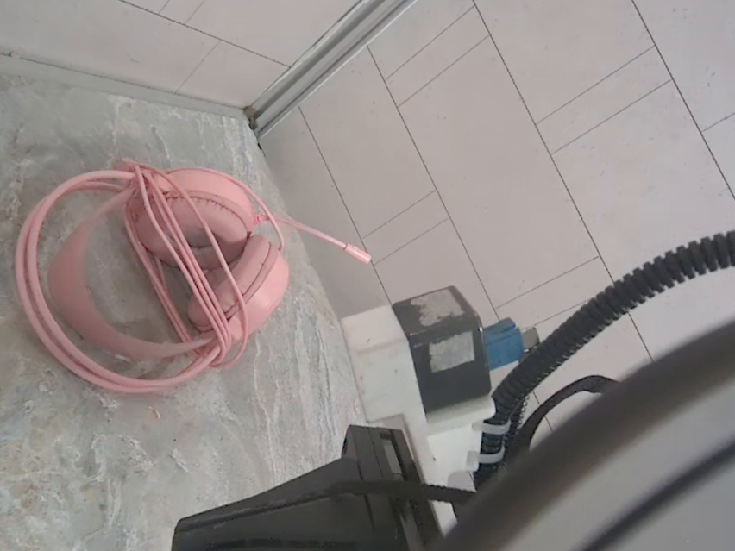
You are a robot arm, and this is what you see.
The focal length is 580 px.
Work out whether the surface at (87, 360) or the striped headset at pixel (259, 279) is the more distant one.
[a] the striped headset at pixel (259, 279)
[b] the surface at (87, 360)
a
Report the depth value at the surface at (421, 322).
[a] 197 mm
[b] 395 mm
a
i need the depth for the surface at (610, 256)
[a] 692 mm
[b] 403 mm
a
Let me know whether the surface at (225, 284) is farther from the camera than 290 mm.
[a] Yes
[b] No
a
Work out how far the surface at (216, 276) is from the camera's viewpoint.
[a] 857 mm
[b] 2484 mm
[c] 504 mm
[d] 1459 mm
c
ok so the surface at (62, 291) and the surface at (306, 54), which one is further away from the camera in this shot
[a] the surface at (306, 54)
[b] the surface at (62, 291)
a
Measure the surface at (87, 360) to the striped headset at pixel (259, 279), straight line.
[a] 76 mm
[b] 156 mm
b
